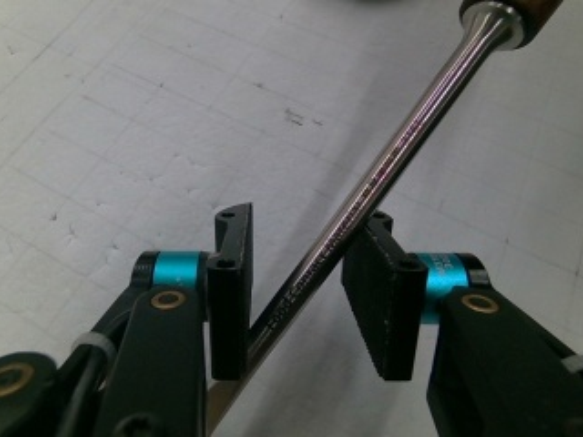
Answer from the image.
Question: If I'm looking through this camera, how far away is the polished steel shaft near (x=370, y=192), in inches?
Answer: 3.6

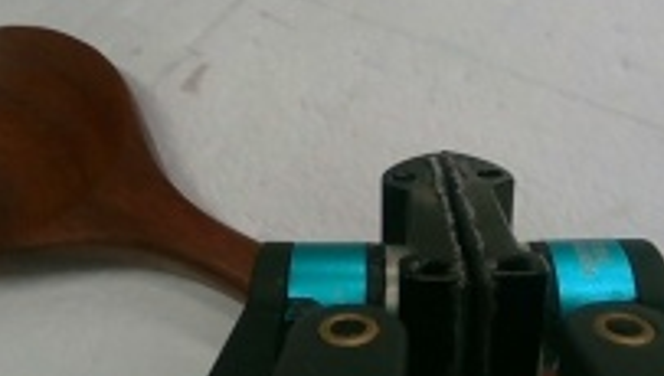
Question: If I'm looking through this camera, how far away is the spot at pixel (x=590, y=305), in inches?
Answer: 2.9

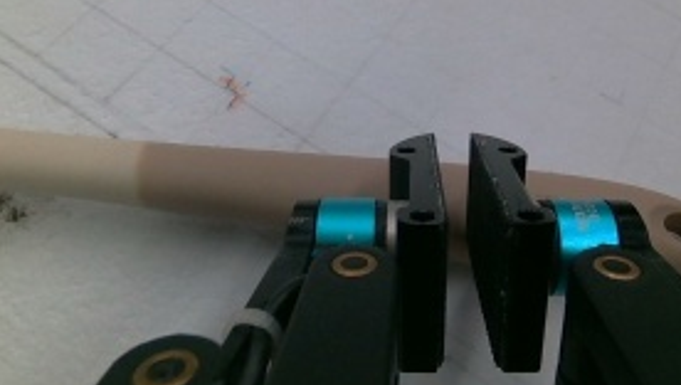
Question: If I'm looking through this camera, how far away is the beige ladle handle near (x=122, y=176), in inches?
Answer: 4.7

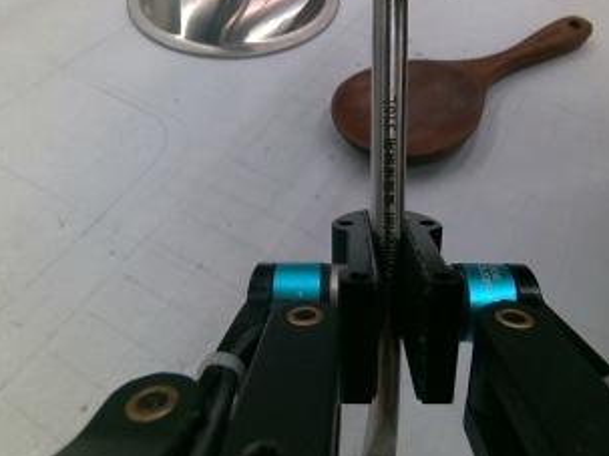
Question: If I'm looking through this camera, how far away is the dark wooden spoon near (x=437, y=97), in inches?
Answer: 9.8

